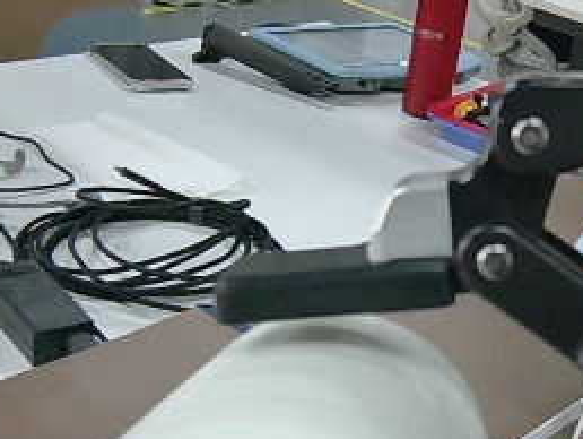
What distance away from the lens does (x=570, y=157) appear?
147 mm

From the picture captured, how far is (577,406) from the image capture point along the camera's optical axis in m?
0.643

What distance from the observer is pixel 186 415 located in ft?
0.457

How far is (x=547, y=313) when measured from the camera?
5.78 inches

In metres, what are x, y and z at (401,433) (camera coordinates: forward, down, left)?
(0.140, 0.029, -0.015)

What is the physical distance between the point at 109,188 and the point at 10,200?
0.096 metres

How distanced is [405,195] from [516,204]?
16 mm

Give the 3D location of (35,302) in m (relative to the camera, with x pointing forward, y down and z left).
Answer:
(0.797, 0.061, 0.185)

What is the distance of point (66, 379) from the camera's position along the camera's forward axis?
628 mm

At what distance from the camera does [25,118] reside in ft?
3.927

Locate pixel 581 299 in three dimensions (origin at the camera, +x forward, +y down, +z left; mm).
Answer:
(146, 11, -41)

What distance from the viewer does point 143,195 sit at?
101.3 centimetres

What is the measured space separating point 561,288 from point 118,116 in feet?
3.688

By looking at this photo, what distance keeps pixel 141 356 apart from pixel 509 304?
1.736ft

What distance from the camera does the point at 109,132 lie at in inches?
46.43

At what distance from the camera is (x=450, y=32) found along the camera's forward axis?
4.310 ft
